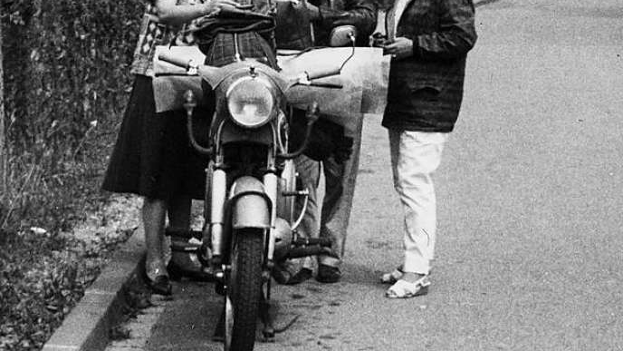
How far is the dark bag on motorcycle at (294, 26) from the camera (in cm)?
699.2
